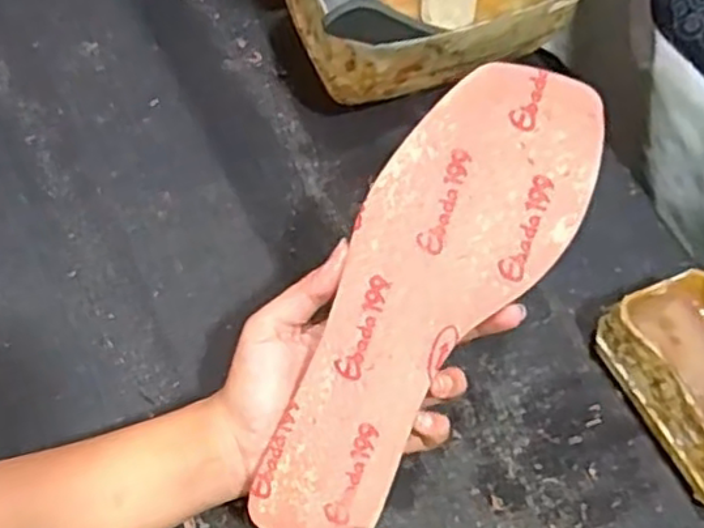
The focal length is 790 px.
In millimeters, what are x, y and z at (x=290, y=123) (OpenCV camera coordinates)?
(-47, -100, 585)

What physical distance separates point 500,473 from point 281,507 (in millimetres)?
174

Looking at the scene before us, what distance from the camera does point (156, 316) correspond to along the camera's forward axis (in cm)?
46.4

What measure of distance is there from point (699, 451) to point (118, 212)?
1.174 ft

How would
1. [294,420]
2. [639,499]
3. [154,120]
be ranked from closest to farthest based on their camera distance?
[294,420], [639,499], [154,120]

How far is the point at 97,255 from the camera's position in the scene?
476 millimetres

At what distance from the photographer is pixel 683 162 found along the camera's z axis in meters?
0.70

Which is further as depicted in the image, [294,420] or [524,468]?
[524,468]

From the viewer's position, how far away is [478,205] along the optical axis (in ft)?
1.20

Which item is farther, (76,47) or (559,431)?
(76,47)

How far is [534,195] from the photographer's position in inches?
14.52

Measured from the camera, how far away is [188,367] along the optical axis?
17.80 inches

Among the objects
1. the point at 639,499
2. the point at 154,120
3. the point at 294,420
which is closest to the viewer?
the point at 294,420

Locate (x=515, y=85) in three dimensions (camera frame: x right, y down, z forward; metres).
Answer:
(0.070, -0.077, 0.374)

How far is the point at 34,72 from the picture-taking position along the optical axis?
20.97 inches

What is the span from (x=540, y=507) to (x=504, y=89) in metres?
0.24

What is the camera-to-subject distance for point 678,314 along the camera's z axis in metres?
0.49

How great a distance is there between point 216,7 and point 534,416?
15.19 inches

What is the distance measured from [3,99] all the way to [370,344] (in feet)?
1.08

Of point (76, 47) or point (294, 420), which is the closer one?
point (294, 420)

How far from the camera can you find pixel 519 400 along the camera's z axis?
49.5cm

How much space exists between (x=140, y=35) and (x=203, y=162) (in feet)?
0.39

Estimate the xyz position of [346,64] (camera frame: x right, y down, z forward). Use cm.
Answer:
(-0.6, -11.9, 49.6)
